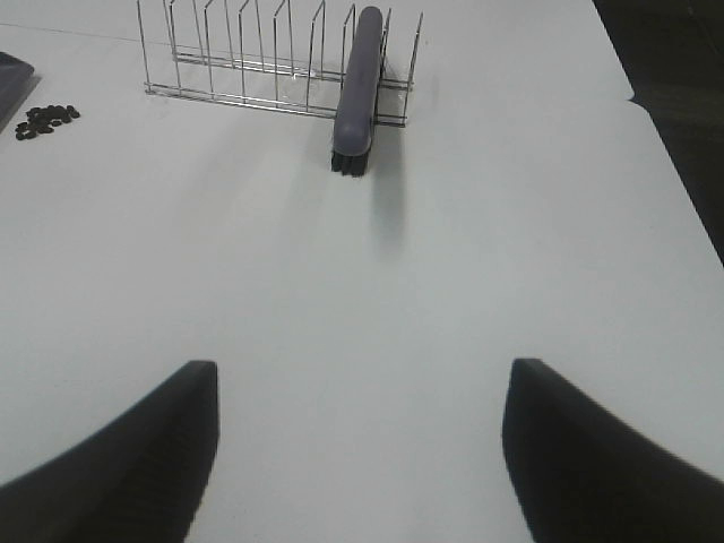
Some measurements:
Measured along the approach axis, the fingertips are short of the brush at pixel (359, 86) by 39.3 cm.
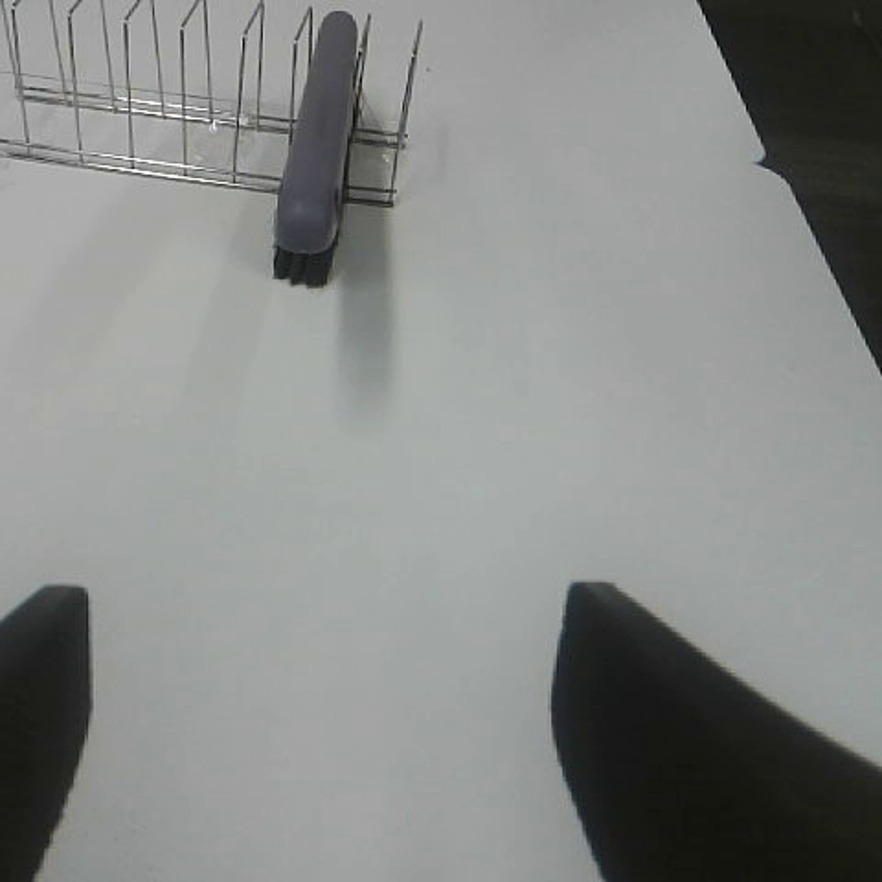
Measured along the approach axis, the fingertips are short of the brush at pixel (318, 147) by 38.5 cm.
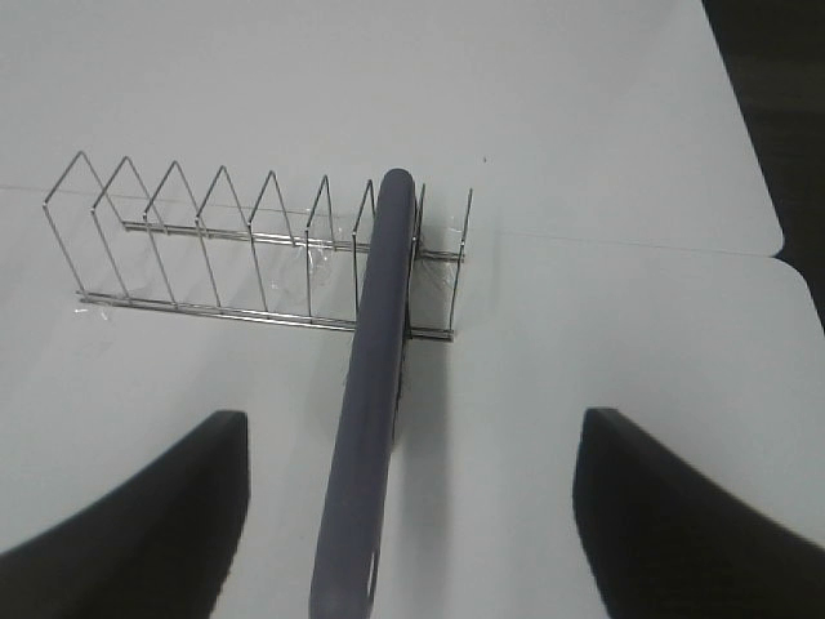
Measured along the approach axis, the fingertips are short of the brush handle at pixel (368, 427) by 19.1 cm.
